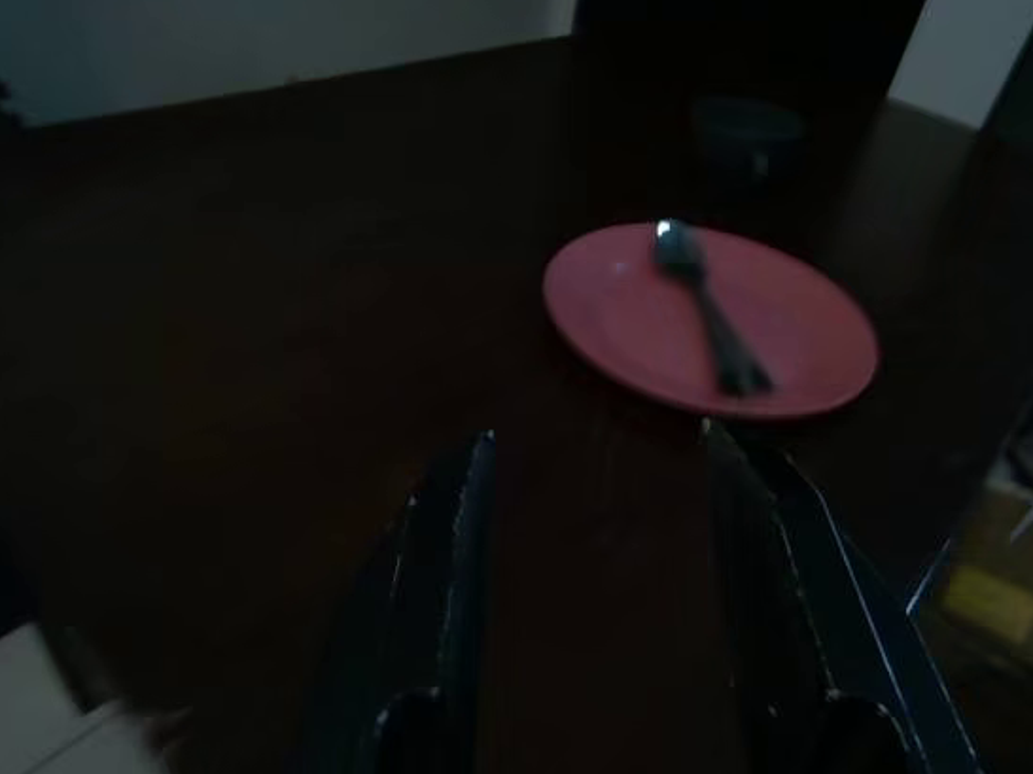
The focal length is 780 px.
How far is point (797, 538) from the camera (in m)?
0.080
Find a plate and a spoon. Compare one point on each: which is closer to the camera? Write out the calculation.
Plate: pixel (621, 311), depth ≈ 50.7 cm
Spoon: pixel (742, 377), depth ≈ 45.6 cm
Depths: 45.6 < 50.7
Closer: spoon
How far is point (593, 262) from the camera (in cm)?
53.2
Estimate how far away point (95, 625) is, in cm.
29.8
